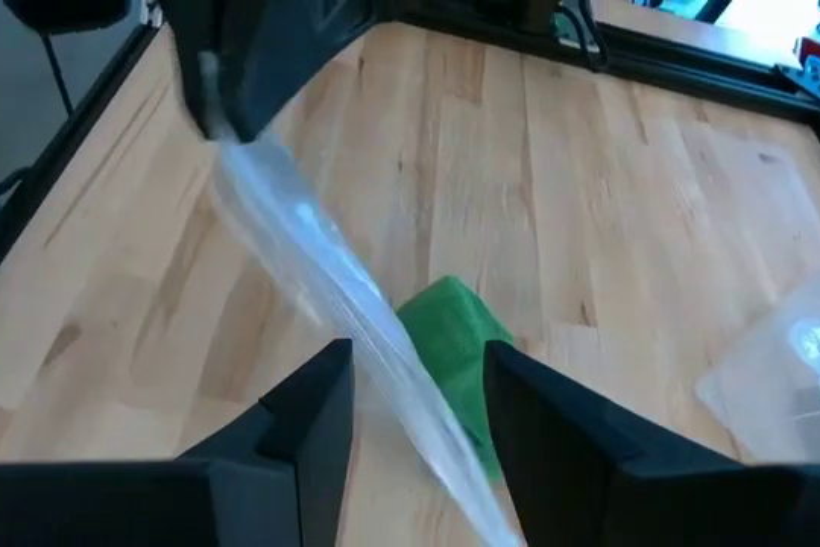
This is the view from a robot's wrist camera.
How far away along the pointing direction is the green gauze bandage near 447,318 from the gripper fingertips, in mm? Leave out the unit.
171

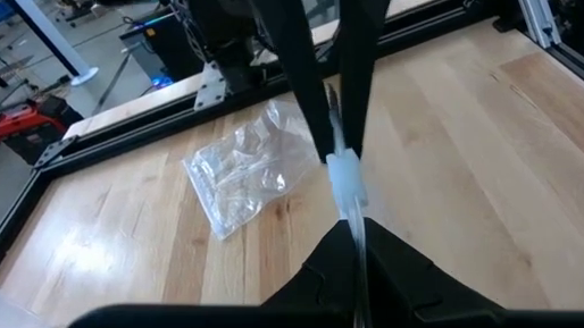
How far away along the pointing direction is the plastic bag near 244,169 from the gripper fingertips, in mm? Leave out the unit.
318

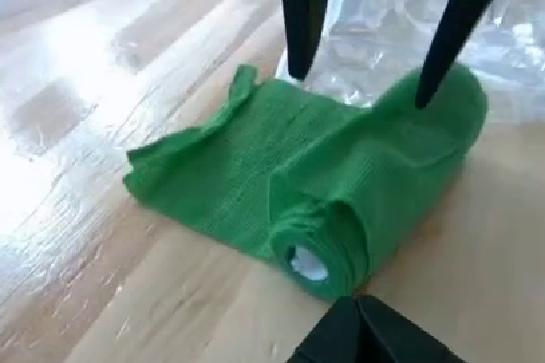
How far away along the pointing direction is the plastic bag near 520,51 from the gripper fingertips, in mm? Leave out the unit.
192

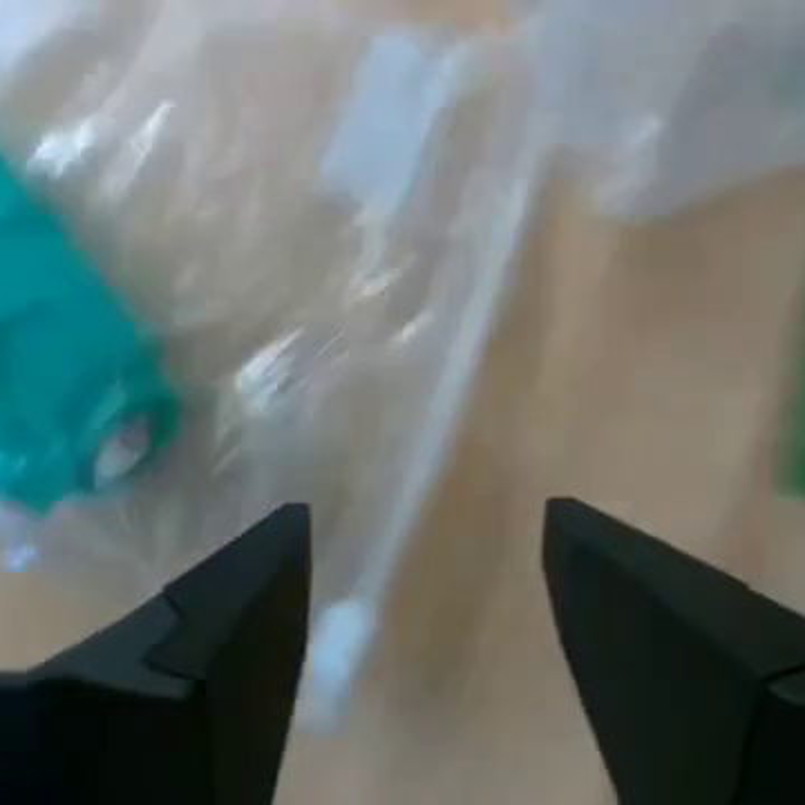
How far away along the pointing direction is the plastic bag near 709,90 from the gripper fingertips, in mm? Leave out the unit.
90

